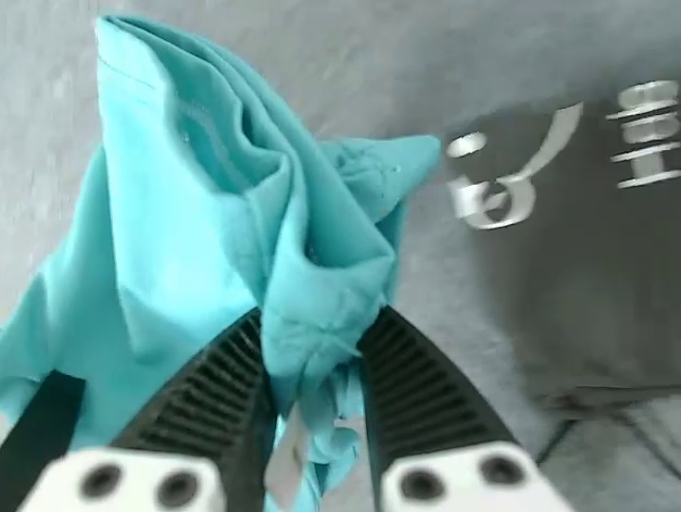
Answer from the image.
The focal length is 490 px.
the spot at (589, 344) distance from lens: 25.2 cm
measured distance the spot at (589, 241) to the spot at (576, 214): 1.5 cm
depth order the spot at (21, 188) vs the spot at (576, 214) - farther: the spot at (21, 188)
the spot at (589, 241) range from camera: 24.2 cm
